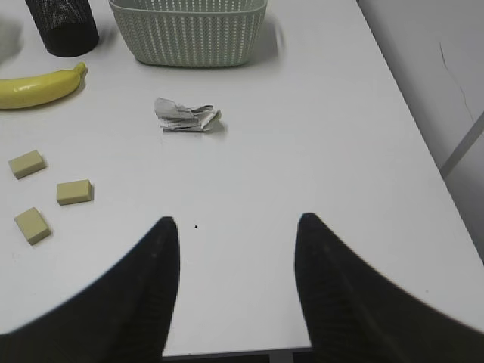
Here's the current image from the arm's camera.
Q: lateral offset of the waste paper at column 186, row 115 from the end effector's fingertips. Use mm. No need to be exact. Digits only. Use signs: + is right. -57
Tell me how much farther the gripper must advance to line up with the waste paper at column 186, row 115. Use mm. No need to be exact. Digits only. 320
